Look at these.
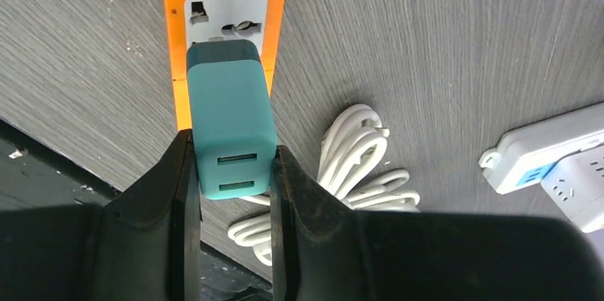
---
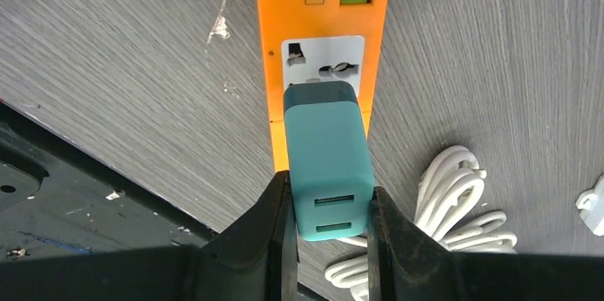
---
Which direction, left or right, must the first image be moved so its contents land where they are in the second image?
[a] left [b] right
[b] right
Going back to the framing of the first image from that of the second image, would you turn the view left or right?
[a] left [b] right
[b] right
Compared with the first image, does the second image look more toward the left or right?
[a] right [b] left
[b] left
